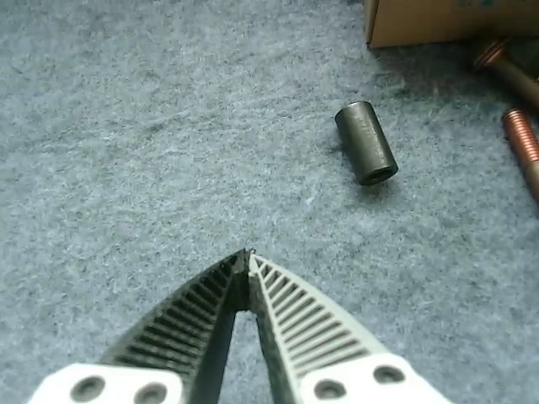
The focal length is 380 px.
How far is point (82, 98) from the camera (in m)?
0.21
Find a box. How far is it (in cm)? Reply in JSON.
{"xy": [438, 22], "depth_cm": 17.3}
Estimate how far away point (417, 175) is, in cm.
17.0
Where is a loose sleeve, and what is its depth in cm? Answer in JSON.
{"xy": [366, 141], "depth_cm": 16.3}
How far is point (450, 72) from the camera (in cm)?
18.3
